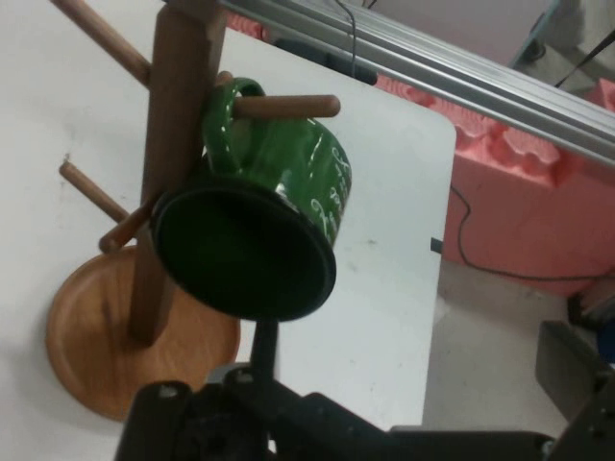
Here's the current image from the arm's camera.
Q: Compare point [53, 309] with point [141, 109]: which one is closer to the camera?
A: point [53, 309]
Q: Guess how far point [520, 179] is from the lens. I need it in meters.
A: 1.133 m
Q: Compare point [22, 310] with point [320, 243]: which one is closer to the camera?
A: point [320, 243]
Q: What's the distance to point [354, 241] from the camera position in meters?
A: 0.598 m
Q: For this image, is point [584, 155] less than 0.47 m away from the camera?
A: no
